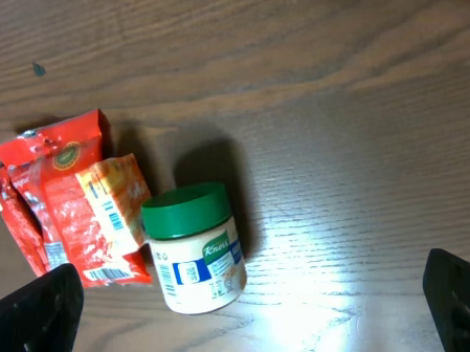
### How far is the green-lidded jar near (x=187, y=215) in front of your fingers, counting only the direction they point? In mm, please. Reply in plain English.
The approach depth from the fingertips to the green-lidded jar near (x=187, y=215) is about 124 mm.

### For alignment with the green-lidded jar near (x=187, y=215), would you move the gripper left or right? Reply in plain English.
To reach the green-lidded jar near (x=187, y=215), the hand has to go left.

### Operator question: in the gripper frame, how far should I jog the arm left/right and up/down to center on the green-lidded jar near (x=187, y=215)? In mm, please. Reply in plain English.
The sideways and vertical offset from the gripper's axis to the green-lidded jar near (x=187, y=215) is 39 mm to the left and 58 mm down.

